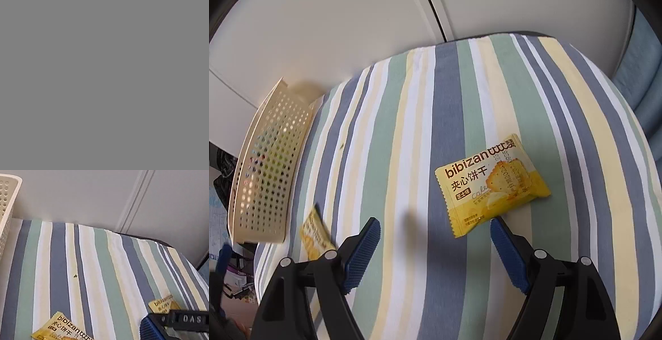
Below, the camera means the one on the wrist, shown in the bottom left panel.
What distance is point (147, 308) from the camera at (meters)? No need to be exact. Roughly 0.33 m from the viewpoint.
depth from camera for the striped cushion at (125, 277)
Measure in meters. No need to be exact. The camera is 0.37 m from the striped cushion at (125, 277).
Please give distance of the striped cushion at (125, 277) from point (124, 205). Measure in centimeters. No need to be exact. They're about 17 cm apart.
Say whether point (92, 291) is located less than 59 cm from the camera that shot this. Yes
